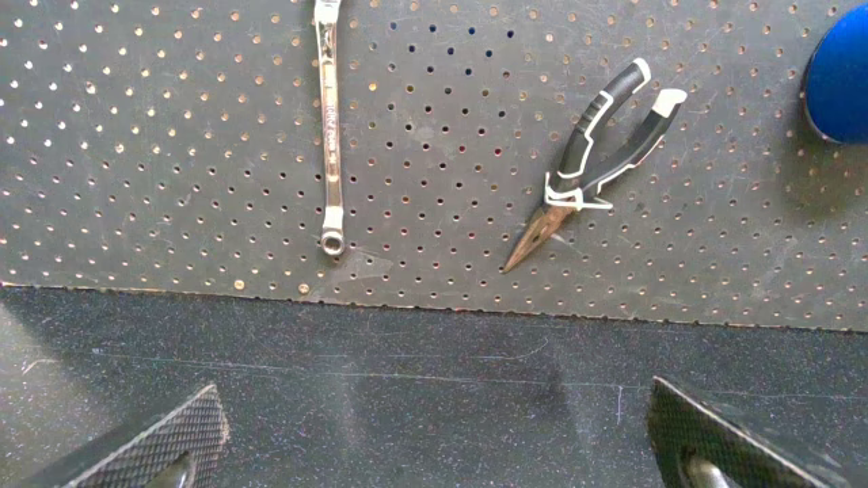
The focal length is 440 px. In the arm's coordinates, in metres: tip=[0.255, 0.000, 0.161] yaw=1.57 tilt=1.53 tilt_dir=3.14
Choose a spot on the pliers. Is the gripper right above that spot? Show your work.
Pliers: at (577, 152)
Where the gripper would land: below the image
Offset right in the image: about 0.085 m
Offset up in the image: about 0.217 m
Image right, in the arm's axes = (cos(yaw), sin(yaw)) = (cos(1.57), sin(1.57)) = (0.001, 1.000)
Image up, in the arm's axes = (-sin(yaw), cos(yaw)) = (-1.000, 0.001)
Move = offset right * image right + offset up * image up = 0.085 * (0.001, 1.000) + 0.217 * (-1.000, 0.001) = (-0.217, 0.085) m
Goal = tip + move = (0.255, 0.000) + (-0.217, 0.085) = (0.038, 0.085) m
Distance to move = sqrt((-0.217)^2 + 0.085^2) = 0.233 m
Lined up (within 0.02 m)? 0.233 >= 0.02, so no
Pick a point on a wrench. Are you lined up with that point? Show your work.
Wrench: at (328, 129)
Where the gripper would land: below the image
Offset right in the image: about -0.081 m
Offset up in the image: about 0.231 m
Image right, in the arm's axes = (cos(yaw), sin(yaw)) = (cos(1.57), sin(1.57)) = (0.001, 1.000)
Image up, in the arm's axes = (-sin(yaw), cos(yaw)) = (-1.000, 0.001)
Move = offset right * image right + offset up * image up = -0.081 * (0.001, 1.000) + 0.231 * (-1.000, 0.001) = (-0.231, -0.081) m
Goal = tip + move = (0.255, 0.000) + (-0.231, -0.081) = (0.024, -0.081) m
Distance to move = sqrt((-0.231)^2 + (-0.081)^2) = 0.245 m
Lined up (within 0.02 m)? 0.245 >= 0.02, so no
